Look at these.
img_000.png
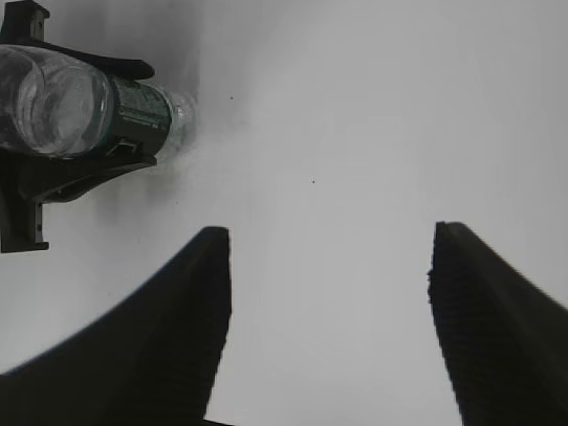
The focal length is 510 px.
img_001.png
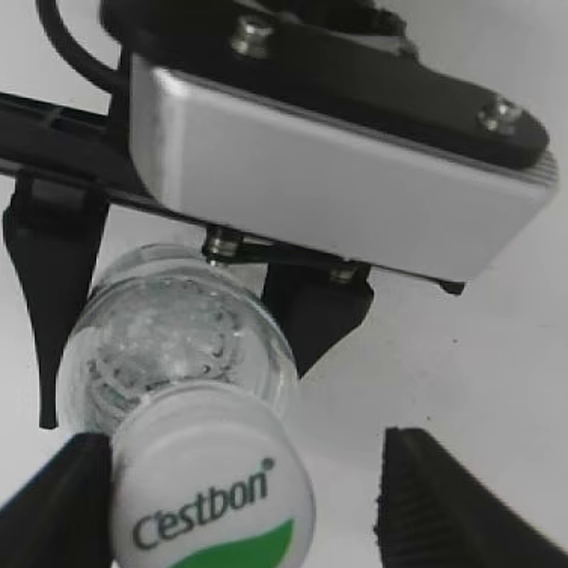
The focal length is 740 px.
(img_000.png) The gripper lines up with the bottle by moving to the left.
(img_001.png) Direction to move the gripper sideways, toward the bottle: left.
